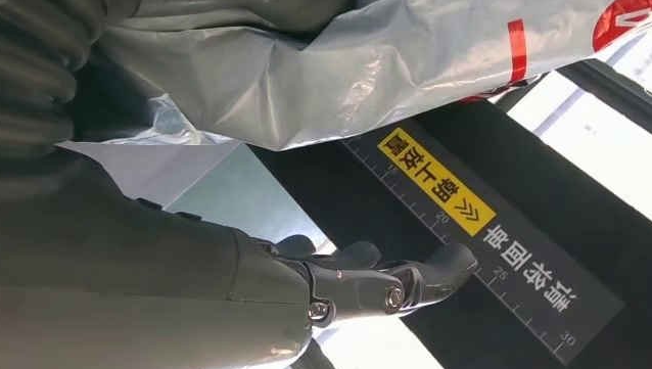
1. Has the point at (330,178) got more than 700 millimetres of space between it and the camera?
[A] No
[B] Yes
A
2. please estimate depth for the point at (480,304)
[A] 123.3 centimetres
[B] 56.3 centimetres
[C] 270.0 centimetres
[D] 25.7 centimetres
D
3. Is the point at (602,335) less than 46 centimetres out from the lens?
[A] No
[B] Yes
B
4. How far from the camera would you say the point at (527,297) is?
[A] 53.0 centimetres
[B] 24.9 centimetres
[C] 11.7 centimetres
B
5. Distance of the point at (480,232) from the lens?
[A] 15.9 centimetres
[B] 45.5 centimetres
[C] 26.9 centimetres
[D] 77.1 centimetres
C
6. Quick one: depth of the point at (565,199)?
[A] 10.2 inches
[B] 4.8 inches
A
